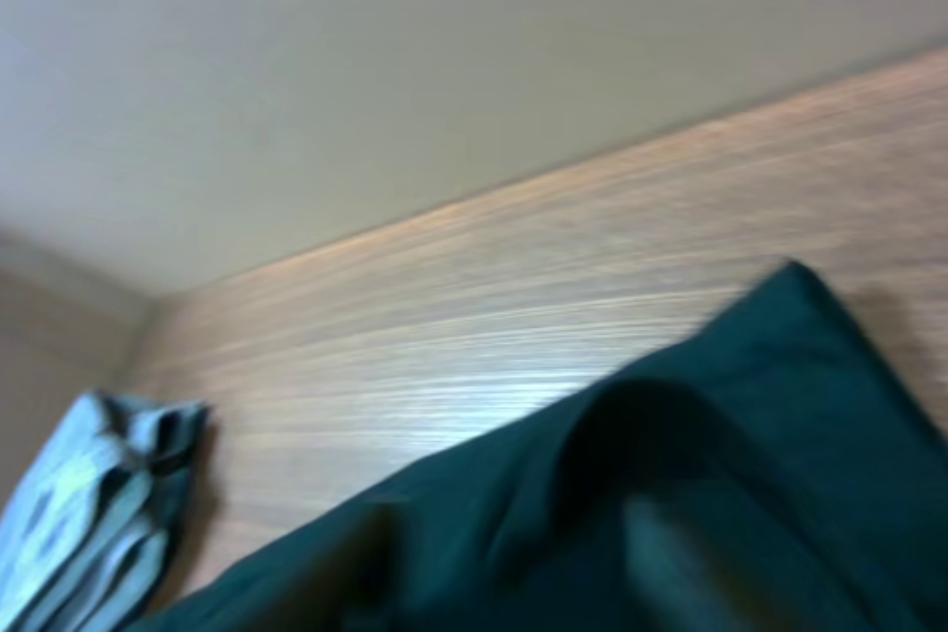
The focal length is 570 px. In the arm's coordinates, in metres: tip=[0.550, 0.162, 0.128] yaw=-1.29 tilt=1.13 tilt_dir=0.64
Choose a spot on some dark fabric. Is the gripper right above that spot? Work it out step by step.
Dark fabric: at (926, 559)
Spot straight below the gripper: (763, 603)
Gap right in the image ≈ 0.049 m
Gap up in the image ≈ 0.008 m
Image right, in the arm's axes = (cos(yaw), sin(yaw)) = (cos(-1.29), sin(-1.29)) = (0.277, -0.961)
Image up, in the arm's axes = (-sin(yaw), cos(yaw)) = (0.961, 0.277)
Move = gap right × image right + gap up × image up = 0.049 × (0.277, -0.961) + 0.008 × (0.961, 0.277) = (0.021, -0.045) m
Goal = tip + move = (0.550, 0.162) + (0.021, -0.045) = (0.571, 0.117) m
Length of the move = √(0.021² + (-0.045)²) = 0.050 m
Lined up (within 0.02 m)? 0.050 ≥ 0.02, so no
